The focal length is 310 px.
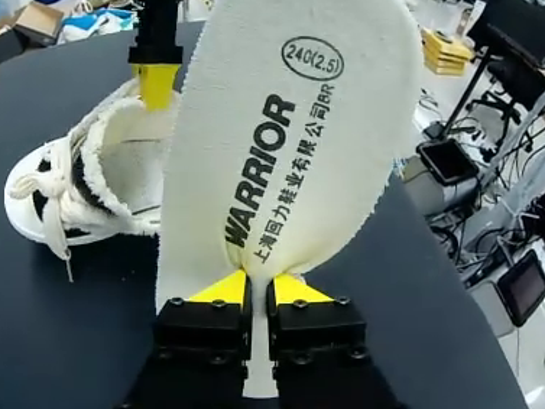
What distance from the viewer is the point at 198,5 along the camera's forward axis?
79.24 inches

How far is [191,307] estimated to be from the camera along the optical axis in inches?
3.26

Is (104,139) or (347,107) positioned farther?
(104,139)

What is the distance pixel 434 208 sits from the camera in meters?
1.049

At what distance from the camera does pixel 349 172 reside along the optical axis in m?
0.091

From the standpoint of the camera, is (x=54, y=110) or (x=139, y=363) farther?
(x=54, y=110)

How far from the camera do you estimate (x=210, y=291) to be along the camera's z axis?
0.316 ft

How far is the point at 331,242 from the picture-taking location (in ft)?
0.333

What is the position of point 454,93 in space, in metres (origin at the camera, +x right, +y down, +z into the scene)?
(1.547, -0.877, 2.115)

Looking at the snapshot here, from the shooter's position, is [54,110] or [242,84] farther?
[54,110]

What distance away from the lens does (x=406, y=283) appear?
0.984 ft

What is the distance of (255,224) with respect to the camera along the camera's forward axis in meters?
0.103

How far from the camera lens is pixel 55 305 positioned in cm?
23.4

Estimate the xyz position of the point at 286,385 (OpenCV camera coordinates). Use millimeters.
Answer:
(4, 44, 65)

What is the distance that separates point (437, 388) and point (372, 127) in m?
0.293

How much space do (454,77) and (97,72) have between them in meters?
2.885

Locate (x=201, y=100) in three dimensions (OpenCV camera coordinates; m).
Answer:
(-0.022, -0.031, 0.087)

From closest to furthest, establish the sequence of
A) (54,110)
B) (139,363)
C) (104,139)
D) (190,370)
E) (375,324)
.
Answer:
(190,370)
(104,139)
(139,363)
(375,324)
(54,110)

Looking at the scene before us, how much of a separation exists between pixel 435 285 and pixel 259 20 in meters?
0.328

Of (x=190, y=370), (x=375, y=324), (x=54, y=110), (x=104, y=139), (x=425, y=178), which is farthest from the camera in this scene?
(x=425, y=178)

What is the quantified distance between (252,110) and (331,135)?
0.081ft

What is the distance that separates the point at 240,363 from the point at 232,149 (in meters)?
0.062

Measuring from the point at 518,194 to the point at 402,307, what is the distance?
0.886m
